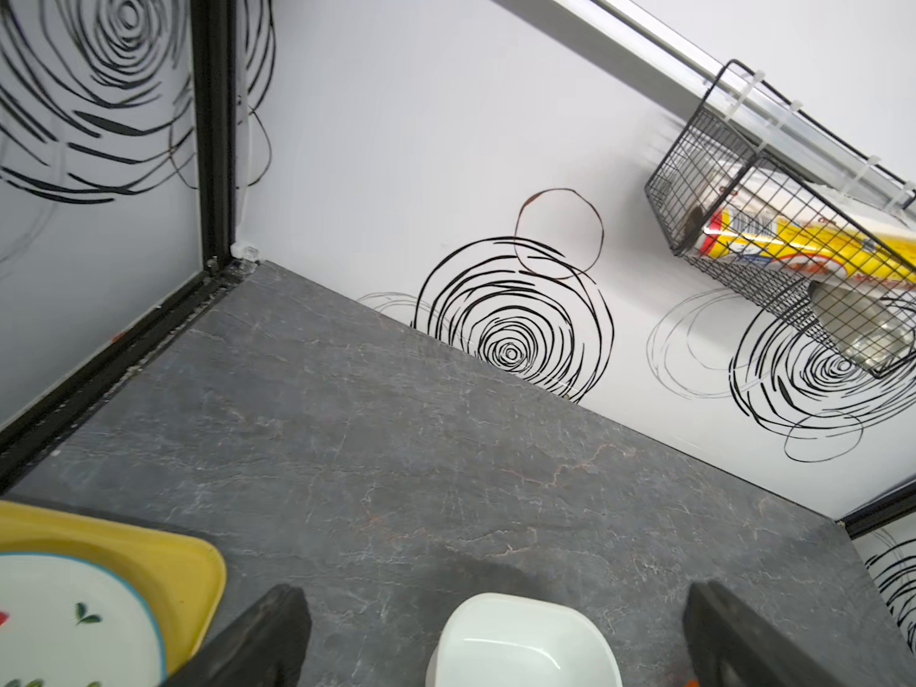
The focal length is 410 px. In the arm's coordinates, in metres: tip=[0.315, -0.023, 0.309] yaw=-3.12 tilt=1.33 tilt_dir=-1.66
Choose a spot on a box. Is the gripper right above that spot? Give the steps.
Box: at (521, 664)
Where the gripper would land: below the image
Error right in the image ≈ 0.166 m
Error up in the image ≈ 0.070 m
Image right, in the arm's axes = (cos(yaw), sin(yaw)) = (cos(-3.12), sin(-3.12)) = (-1.000, -0.022)
Image up, in the arm's axes = (-sin(yaw), cos(yaw)) = (0.022, -1.000)
Move = error right × image right + error up × image up = 0.166 × (-1.000, -0.022) + 0.070 × (0.022, -1.000) = (-0.164, -0.074) m
Goal = tip + move = (0.315, -0.023) + (-0.164, -0.074) = (0.151, -0.097) m
Distance to move = √((-0.164)² + (-0.074)²) = 0.180 m
Lined up (within 0.02 m)? 0.180 ≥ 0.02, so no
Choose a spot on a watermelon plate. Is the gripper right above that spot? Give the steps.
Watermelon plate: at (42, 624)
Where the gripper would land: below the image
Error right in the image ≈ -0.185 m
Error up in the image ≈ 0.054 m
Image right, in the arm's axes = (cos(yaw), sin(yaw)) = (cos(-3.12), sin(-3.12)) = (-1.000, -0.022)
Image up, in the arm's axes = (-sin(yaw), cos(yaw)) = (0.022, -1.000)
Move = error right × image right + error up × image up = -0.185 × (-1.000, -0.022) + 0.054 × (0.022, -1.000) = (0.186, -0.050) m
Goal = tip + move = (0.315, -0.023) + (0.186, -0.050) = (0.501, -0.073) m
Distance to move = √(0.186² + (-0.050)²) = 0.193 m
Lined up (within 0.02 m)? 0.193 ≥ 0.02, so no
